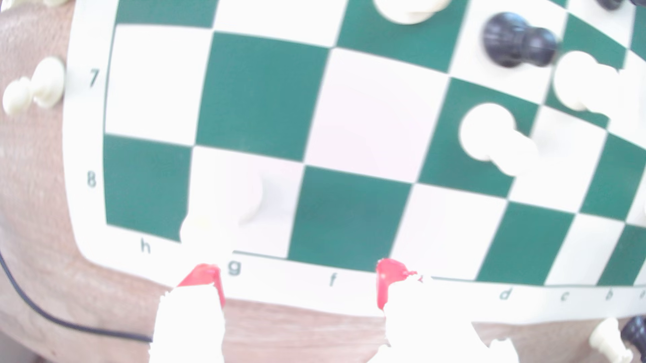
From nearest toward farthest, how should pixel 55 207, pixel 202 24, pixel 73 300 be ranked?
pixel 202 24, pixel 55 207, pixel 73 300

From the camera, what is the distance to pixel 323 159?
130mm

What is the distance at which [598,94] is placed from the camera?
0.332ft

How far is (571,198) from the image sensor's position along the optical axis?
0.459 feet

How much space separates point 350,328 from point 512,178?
0.283ft

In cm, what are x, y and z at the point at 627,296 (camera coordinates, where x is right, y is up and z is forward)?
(16.1, -6.0, 16.8)

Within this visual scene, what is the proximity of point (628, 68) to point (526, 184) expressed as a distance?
0.070 meters

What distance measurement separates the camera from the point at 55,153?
124mm

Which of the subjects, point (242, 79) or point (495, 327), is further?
point (495, 327)

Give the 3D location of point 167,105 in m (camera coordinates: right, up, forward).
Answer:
(-0.055, 0.027, 0.120)

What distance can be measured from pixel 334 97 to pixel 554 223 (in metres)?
0.099

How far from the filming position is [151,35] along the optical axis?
0.359ft

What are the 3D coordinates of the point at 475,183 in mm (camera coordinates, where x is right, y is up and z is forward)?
(46, 2, 136)

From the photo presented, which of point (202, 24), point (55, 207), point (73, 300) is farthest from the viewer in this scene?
point (73, 300)

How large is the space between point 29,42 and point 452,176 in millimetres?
170

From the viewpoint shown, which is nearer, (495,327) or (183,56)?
(183,56)

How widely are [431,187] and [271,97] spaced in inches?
2.33

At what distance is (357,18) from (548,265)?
0.124 meters

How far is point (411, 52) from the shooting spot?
0.117 metres

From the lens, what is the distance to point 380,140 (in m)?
0.128

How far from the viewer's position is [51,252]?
5.62 inches

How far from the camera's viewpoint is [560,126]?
0.419 ft

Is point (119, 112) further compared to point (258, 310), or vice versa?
point (258, 310)
